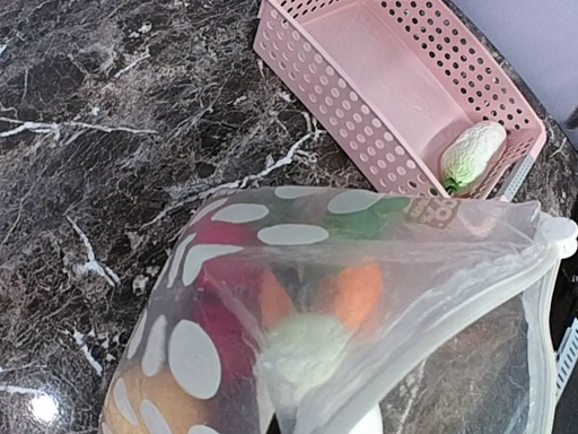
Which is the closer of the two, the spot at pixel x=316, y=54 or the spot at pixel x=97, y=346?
Comparing how far the spot at pixel x=316, y=54 and the spot at pixel x=97, y=346 are from the camera, the nearer is the spot at pixel x=97, y=346.

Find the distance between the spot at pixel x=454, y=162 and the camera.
By my estimate, the spot at pixel x=454, y=162 is 36.7 cm from the camera.

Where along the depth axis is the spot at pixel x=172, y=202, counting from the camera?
The spot at pixel x=172, y=202 has a depth from the camera of 31.2 cm.

